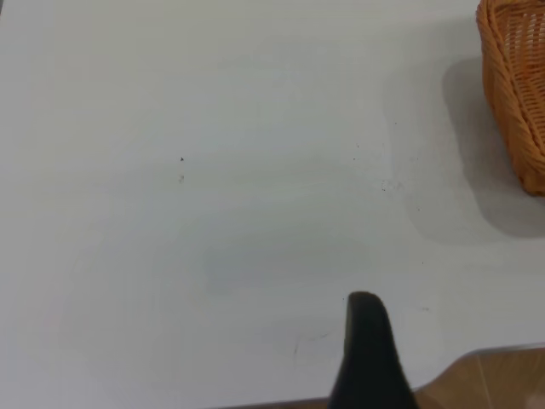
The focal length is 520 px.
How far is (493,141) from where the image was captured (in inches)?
19.64

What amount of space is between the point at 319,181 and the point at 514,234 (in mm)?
175

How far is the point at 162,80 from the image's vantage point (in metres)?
0.547

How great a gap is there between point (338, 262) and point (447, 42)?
0.922 feet

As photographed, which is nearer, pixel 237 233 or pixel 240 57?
pixel 237 233

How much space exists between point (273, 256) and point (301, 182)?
0.078 metres

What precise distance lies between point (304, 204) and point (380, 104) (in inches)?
5.39

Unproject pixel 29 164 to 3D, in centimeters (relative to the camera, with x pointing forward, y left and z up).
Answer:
(50.4, 23.9, 4.4)

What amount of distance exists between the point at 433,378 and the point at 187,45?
41.1cm

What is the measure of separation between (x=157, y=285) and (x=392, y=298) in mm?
197

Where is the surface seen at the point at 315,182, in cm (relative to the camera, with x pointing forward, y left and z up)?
(48.4, -3.4, 2.6)

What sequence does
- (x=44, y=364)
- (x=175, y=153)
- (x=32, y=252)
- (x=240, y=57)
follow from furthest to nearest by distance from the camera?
(x=240, y=57) → (x=175, y=153) → (x=32, y=252) → (x=44, y=364)

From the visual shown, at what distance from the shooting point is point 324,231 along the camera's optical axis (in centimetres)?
46.1

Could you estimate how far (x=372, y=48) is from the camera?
0.559 m

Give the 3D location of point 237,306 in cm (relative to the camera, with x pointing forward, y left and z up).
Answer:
(43.3, 3.4, -7.9)

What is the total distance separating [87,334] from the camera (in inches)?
16.81

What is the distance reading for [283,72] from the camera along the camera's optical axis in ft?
1.794

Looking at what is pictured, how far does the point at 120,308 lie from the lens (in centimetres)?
43.6

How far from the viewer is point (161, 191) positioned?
48.6 centimetres

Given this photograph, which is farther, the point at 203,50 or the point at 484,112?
the point at 203,50

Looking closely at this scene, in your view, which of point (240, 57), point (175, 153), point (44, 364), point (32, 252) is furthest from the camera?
point (240, 57)

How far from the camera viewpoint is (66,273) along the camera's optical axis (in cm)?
45.2
